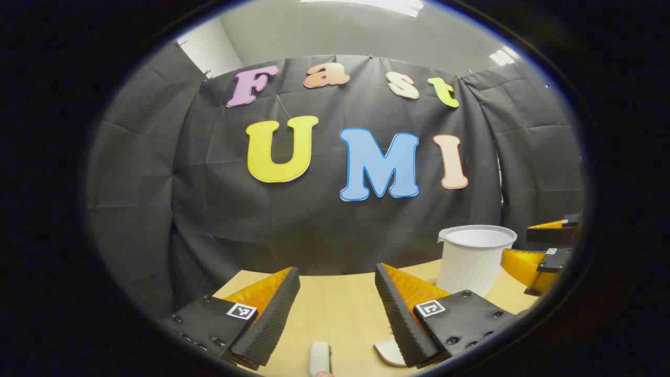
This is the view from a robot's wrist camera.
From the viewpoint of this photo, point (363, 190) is seventy centimetres away.
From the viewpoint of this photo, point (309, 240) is sixty-eight centimetres away.
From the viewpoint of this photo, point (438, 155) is seventy-three centimetres away.
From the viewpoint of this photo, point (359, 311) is thirty-nine centimetres away.
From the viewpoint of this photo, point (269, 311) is seven centimetres away.
